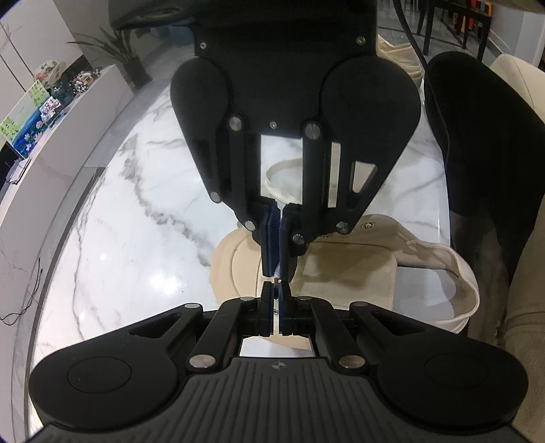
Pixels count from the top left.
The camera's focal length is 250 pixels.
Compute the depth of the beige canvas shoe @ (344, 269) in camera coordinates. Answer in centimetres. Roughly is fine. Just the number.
20
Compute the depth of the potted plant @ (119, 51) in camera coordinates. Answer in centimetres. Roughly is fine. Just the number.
115
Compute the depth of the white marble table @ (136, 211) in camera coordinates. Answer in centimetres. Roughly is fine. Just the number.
34
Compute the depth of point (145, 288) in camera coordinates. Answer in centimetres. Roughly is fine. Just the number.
28
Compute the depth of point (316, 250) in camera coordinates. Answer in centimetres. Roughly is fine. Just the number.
21
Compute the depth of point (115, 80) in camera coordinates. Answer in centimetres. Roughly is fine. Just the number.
116
